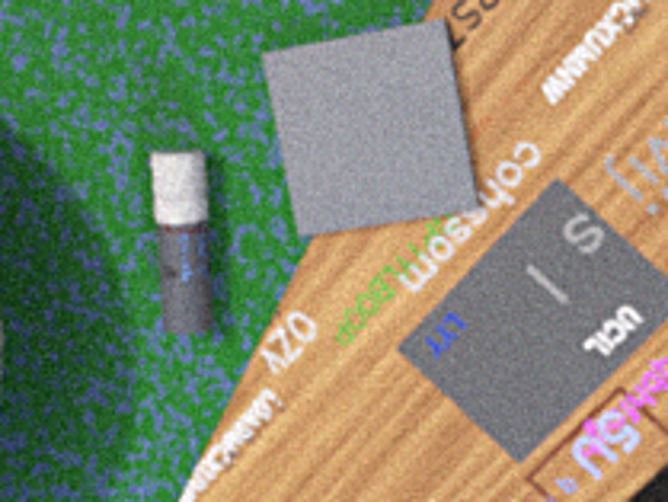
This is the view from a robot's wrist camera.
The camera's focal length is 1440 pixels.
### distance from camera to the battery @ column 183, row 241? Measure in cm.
39.4 cm

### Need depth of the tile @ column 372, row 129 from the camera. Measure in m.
0.383 m

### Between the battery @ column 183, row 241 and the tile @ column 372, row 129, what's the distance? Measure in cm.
6.0 cm

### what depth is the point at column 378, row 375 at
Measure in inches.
15.8 in

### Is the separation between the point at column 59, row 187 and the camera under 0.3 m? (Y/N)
N

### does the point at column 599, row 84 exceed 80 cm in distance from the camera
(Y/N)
N

